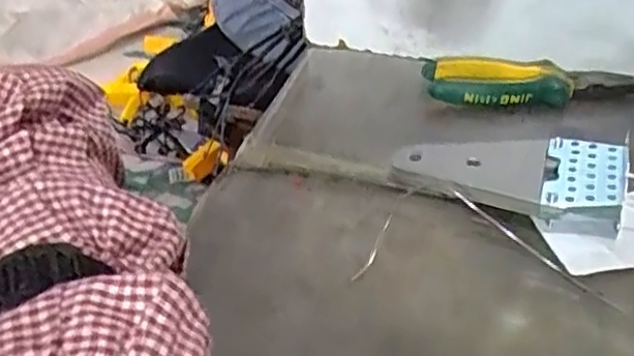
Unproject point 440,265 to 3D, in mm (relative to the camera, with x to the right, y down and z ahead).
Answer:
(66, 47, 367)

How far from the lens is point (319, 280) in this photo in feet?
1.168

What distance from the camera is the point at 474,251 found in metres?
0.374

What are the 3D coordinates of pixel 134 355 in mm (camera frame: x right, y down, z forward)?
(-53, 52, 209)

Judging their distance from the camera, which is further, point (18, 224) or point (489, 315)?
point (489, 315)

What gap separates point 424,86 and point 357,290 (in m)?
0.222

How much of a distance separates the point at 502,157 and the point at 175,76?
935 millimetres

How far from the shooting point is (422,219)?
1.318 ft

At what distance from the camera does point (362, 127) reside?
51.8 centimetres

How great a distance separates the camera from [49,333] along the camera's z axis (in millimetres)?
209

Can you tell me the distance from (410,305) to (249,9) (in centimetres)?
88.7

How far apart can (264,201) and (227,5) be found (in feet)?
2.738

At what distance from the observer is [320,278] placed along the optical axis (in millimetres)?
357

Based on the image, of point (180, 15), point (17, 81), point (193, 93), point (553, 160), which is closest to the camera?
point (17, 81)

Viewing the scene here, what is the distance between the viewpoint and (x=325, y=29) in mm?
607

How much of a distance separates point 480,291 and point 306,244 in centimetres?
9.7

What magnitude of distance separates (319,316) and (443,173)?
129 millimetres

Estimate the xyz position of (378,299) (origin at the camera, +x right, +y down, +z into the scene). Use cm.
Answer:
(3.0, 6.0, 34.3)

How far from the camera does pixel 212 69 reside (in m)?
1.196

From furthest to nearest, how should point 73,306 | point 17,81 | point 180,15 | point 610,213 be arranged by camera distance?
point 180,15 > point 610,213 > point 17,81 > point 73,306

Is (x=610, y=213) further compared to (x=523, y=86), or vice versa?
(x=523, y=86)

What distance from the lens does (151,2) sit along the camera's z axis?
105.84 inches

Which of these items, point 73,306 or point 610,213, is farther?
point 610,213
